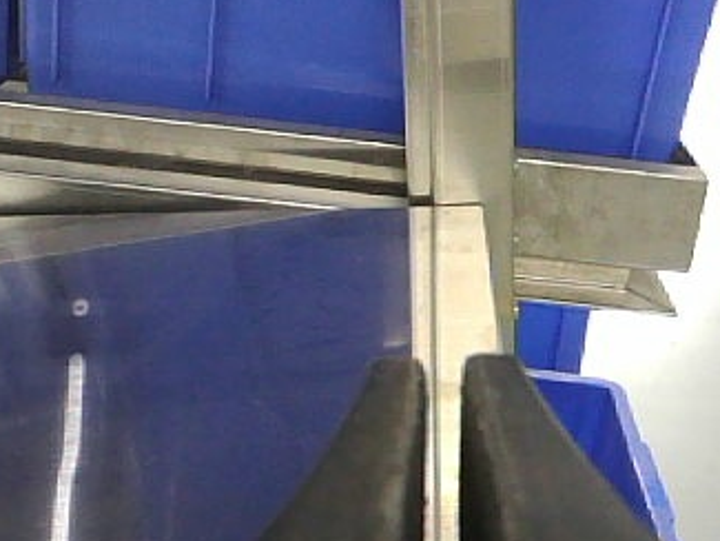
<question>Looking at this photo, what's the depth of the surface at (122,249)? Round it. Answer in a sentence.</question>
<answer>The depth is 61 cm.</answer>
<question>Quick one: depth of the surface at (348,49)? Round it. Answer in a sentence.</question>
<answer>It's 71 cm away.</answer>
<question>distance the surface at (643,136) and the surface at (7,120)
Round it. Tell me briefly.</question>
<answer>Around 41 cm.</answer>
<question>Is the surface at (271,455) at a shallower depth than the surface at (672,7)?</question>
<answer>yes</answer>
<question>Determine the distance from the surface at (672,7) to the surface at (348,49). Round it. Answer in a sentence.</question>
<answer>My estimate is 21 cm.</answer>
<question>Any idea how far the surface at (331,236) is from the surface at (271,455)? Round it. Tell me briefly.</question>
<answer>Estimated: 20 cm.</answer>
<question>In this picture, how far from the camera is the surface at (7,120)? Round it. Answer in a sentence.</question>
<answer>I'd estimate 70 cm.</answer>
